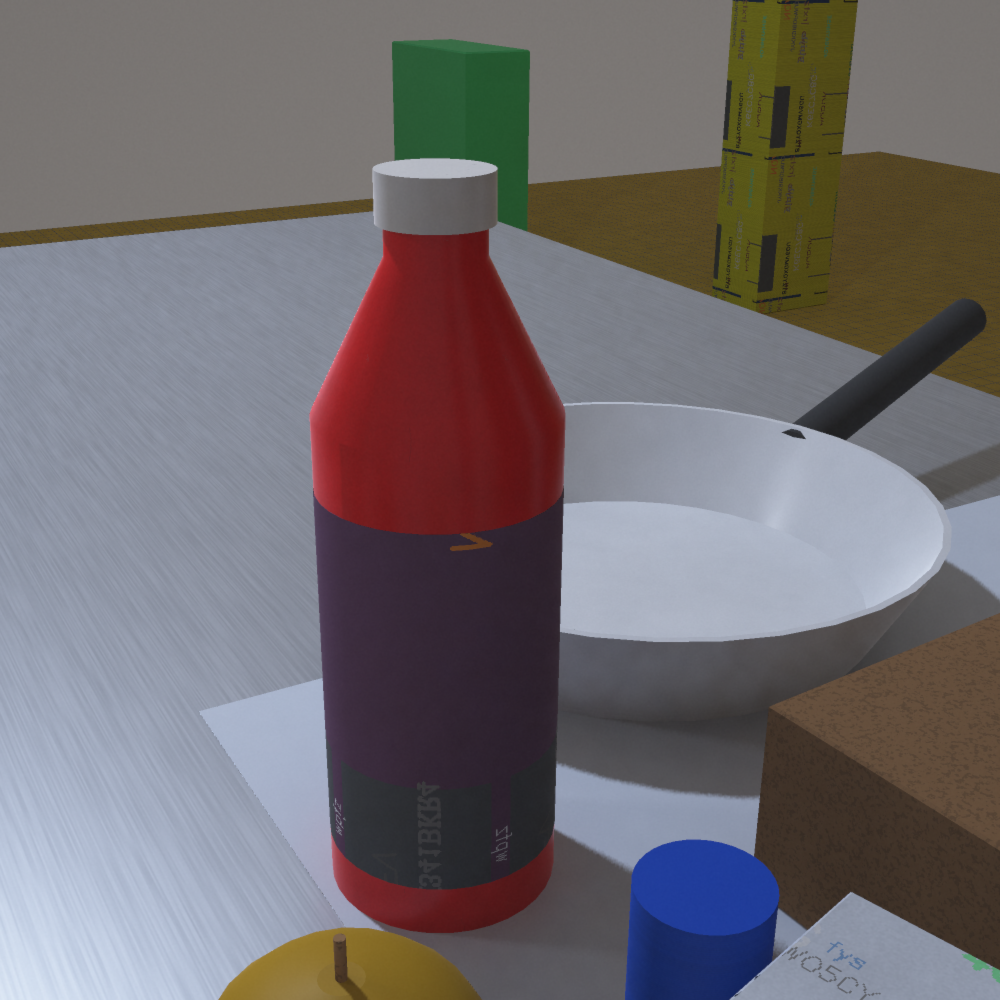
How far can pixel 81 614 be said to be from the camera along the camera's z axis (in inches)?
21.26

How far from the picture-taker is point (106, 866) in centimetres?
39.4

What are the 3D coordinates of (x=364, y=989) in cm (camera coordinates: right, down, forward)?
(-2.7, 9.7, 26.4)

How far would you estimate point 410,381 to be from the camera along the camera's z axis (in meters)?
0.315

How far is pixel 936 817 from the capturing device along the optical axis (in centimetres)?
32.1

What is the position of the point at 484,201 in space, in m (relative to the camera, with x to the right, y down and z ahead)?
(-0.004, -0.070, 0.314)

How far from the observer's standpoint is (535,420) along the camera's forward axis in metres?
0.325

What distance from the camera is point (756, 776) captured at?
1.439ft

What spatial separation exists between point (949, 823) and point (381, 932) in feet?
0.450

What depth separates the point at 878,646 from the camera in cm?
52.0

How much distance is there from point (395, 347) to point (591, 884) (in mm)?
172

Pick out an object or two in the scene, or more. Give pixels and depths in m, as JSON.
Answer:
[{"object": "pan", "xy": [740, 544], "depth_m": 0.596}]

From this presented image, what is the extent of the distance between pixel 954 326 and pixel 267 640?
399 millimetres

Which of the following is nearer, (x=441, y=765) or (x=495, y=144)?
(x=441, y=765)

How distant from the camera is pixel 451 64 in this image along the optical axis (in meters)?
3.496

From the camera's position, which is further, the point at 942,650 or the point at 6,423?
the point at 6,423

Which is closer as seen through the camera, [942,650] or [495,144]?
[942,650]

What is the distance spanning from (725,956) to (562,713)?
21.7 cm
